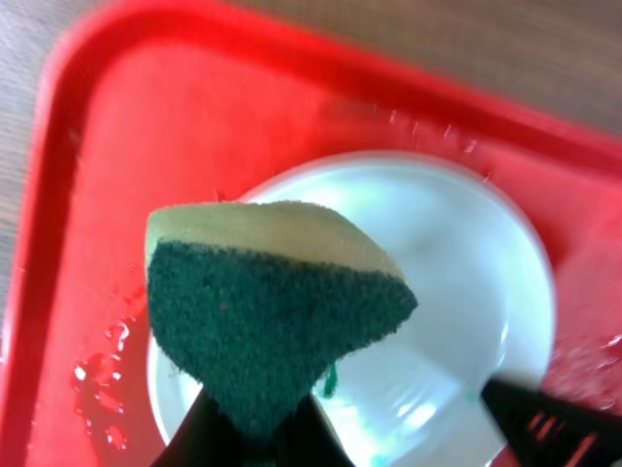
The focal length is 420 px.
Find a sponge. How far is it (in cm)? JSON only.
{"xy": [277, 291], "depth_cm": 6.6}
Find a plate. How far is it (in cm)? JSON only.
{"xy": [404, 409], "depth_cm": 21.6}
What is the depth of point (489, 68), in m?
0.183
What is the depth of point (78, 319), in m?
0.186
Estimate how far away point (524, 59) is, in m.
0.184
